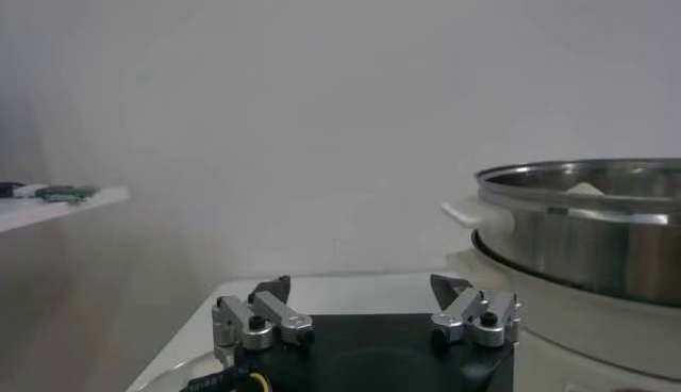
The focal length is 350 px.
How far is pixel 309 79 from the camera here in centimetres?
63.6

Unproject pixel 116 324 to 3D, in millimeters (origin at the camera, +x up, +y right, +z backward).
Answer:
(-269, -491, -747)

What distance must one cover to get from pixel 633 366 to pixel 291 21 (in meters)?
0.646

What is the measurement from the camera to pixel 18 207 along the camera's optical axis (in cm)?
43.3

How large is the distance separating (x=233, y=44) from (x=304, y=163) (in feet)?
0.815

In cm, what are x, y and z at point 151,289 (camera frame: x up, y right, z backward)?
(-18.8, -40.3, -72.8)

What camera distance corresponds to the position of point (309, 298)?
0.611 m

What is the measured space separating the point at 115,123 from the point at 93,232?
0.758 feet

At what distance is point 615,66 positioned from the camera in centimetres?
61.8

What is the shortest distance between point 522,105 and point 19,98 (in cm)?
94.4

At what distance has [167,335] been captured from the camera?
29.49 inches

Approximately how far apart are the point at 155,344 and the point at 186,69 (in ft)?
1.895

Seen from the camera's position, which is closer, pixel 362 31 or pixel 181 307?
pixel 362 31

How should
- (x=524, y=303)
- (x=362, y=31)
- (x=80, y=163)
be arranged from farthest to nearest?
(x=80, y=163)
(x=362, y=31)
(x=524, y=303)

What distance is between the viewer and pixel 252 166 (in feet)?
2.203

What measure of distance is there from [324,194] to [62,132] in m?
0.520

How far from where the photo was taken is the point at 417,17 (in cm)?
61.0

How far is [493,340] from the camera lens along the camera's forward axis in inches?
6.19

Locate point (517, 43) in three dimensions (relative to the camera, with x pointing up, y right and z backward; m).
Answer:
(0.276, 0.308, -0.615)

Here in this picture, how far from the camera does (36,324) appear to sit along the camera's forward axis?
751 millimetres

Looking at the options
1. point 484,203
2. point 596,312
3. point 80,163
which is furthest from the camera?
point 80,163

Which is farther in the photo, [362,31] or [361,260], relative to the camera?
[361,260]

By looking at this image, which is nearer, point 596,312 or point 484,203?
point 596,312
